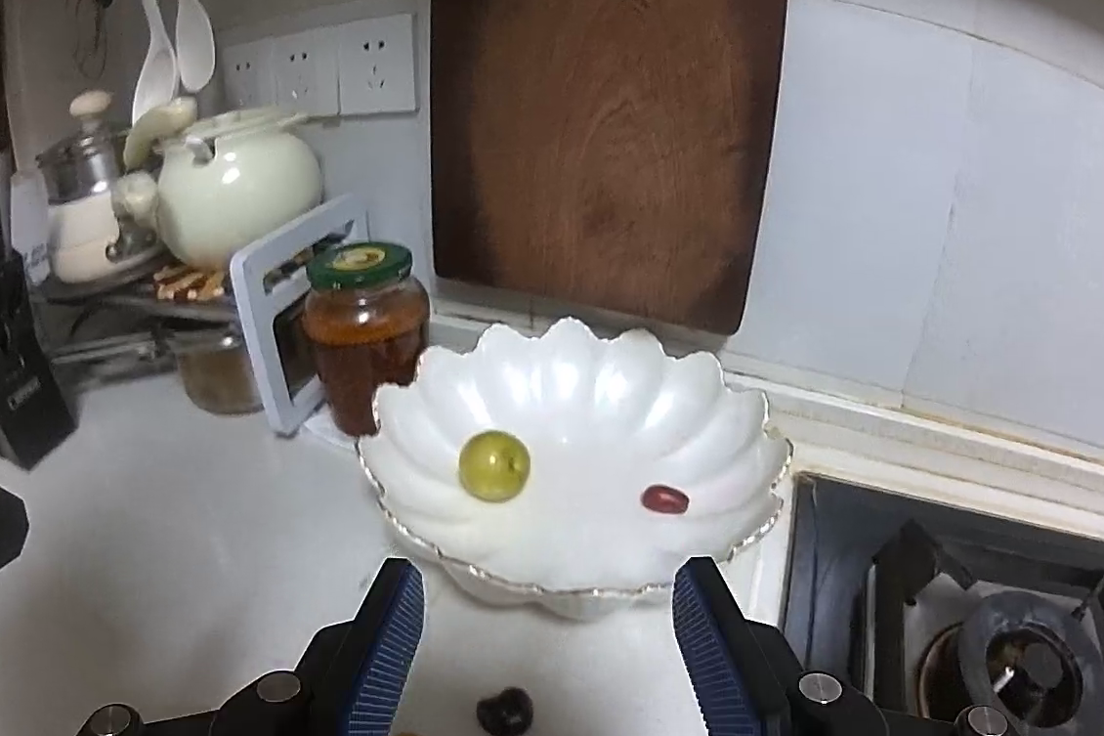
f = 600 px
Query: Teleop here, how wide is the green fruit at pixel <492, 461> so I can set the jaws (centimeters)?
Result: It's about 4.8cm across.
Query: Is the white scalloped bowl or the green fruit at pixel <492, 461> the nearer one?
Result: The green fruit is closer.
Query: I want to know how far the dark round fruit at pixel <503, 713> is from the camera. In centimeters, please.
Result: It's roughly 27.2cm from the lens.
